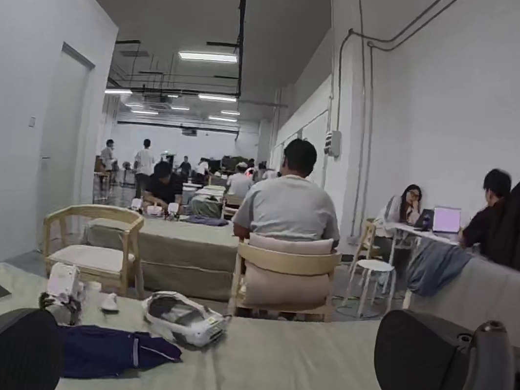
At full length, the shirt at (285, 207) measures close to 0.49 m.
